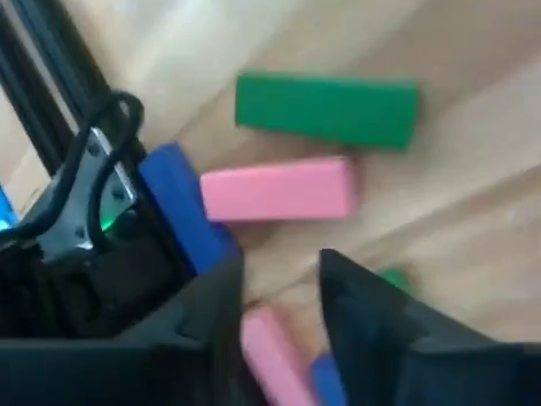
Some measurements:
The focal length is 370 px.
lateral correction for the blue block located at [204, 237] = 3.7 centimetres to the left
Fingers up or down in cam image for the green block located at [346, 111] = up
up-down alignment to the pink block located at [300, 189], tool frame = 0.2 centimetres up
the pink block located at [300, 189] depth along approach from the gripper tips = 6.9 centimetres
forward gap from the gripper tips along the tool axis to the blue block located at [204, 237] = 9.2 centimetres
forward TCP travel left to the green block located at [346, 111] = 5.8 centimetres
the green block located at [346, 111] left/right of gripper = right
